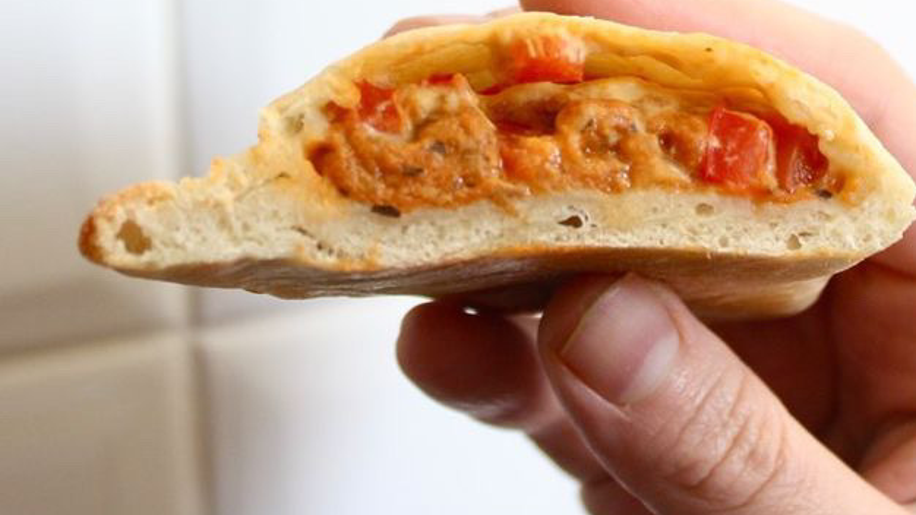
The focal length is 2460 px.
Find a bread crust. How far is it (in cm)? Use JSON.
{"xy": [526, 236], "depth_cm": 33.5}
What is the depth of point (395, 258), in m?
0.333
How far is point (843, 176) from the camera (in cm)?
34.1
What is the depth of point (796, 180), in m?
0.342
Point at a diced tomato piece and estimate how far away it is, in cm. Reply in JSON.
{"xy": [739, 149], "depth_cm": 34.1}
